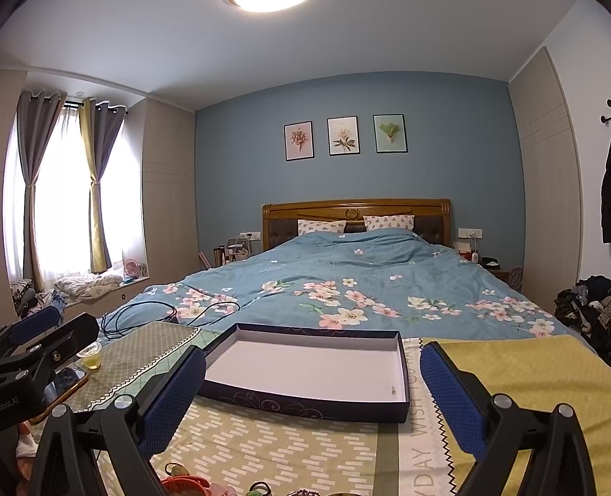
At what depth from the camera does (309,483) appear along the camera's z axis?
16.4 cm

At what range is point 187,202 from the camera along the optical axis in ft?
9.579

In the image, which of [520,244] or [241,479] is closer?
[241,479]

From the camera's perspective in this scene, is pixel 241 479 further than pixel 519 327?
No

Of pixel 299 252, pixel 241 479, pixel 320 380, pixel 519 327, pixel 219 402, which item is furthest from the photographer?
pixel 299 252

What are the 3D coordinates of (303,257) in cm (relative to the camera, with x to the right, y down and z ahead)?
(-1.1, 6.0, 172.8)

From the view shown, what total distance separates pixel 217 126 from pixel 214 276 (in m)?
2.267

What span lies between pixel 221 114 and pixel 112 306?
2.442 meters

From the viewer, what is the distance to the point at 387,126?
7.541 feet

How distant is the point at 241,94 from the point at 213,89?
0.367 metres

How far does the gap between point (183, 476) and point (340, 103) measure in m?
2.859

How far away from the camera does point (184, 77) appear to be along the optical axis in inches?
79.28

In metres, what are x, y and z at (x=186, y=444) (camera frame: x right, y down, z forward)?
(-0.132, 0.208, 0.204)

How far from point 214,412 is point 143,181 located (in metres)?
2.659

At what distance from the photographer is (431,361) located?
90 mm

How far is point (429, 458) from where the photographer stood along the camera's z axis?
0.171 meters

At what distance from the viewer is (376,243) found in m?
2.007

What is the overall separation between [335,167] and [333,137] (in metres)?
0.319

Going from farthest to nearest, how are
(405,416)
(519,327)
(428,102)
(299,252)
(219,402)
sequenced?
(428,102) → (299,252) → (519,327) → (219,402) → (405,416)

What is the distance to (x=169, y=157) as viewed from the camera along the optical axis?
2583 mm

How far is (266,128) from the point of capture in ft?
8.759

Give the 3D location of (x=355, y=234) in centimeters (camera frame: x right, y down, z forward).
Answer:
(41.7, -11.6, 219.3)

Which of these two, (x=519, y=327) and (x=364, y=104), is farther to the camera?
(x=364, y=104)
